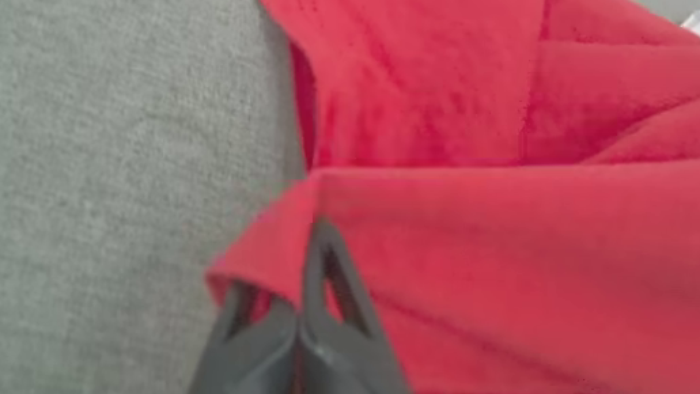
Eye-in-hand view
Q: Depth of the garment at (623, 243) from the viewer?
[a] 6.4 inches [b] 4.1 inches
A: a
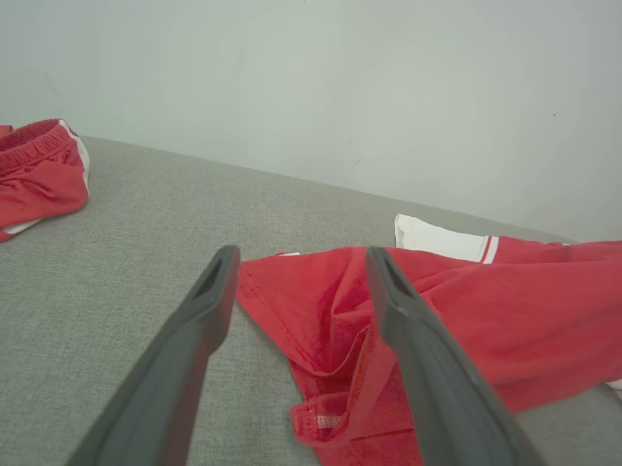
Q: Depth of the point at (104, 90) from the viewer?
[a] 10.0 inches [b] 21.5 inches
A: b
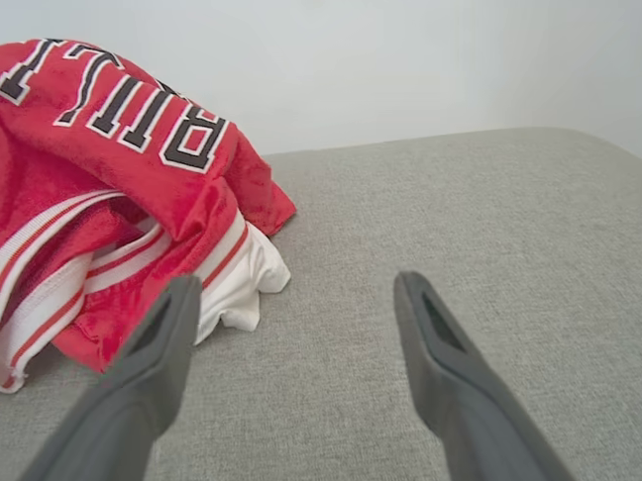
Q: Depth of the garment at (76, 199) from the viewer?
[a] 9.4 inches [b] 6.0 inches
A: a
